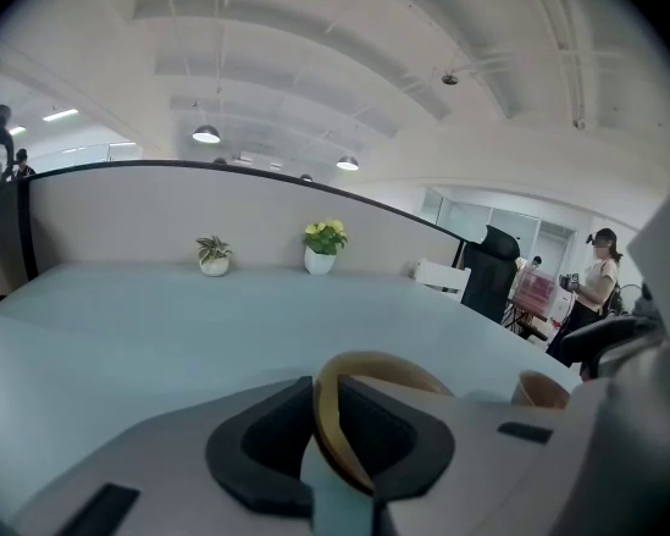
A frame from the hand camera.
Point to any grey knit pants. Not in this picture
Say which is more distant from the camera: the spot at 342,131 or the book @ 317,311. Not found
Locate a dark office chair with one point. 489,268
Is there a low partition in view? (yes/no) Yes
